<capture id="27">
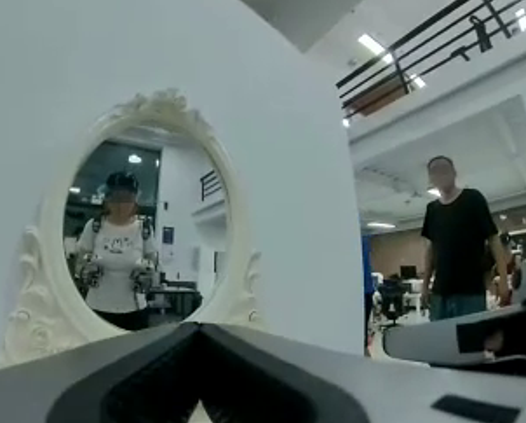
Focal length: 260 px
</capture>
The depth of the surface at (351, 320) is 103.5 cm.
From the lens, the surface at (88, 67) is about 58.5 cm away.
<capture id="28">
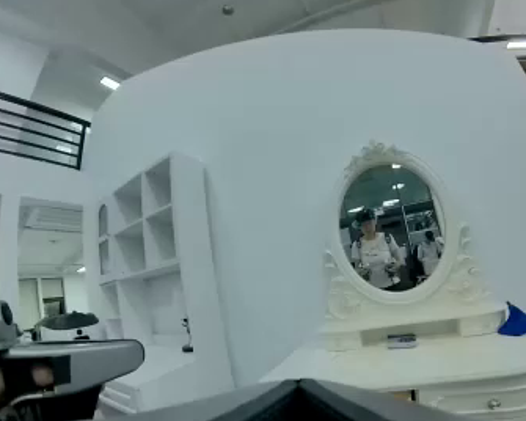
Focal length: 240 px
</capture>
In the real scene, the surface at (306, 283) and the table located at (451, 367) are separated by 70.4 cm, point to point.
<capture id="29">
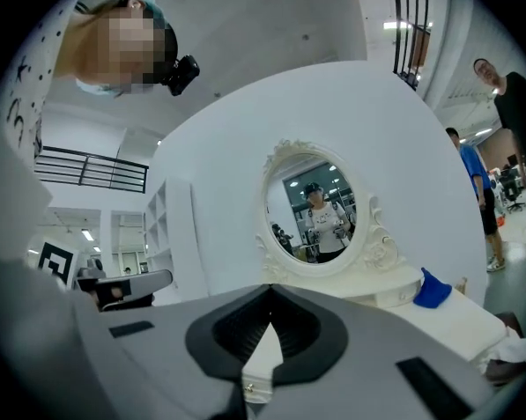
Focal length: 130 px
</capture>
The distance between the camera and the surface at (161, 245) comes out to 107.5 cm.
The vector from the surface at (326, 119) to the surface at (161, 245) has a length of 162.1 cm.
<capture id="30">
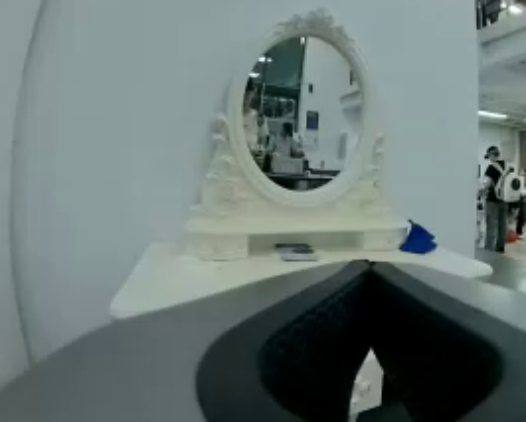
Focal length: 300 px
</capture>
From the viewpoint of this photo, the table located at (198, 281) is 78.8 cm away.
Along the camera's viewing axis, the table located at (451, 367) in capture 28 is 43.2 cm out.
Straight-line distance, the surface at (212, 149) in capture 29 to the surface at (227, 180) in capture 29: 42.9 cm.
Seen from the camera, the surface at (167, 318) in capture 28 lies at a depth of 150.8 cm.
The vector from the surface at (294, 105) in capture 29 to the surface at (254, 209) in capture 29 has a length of 71.5 cm.
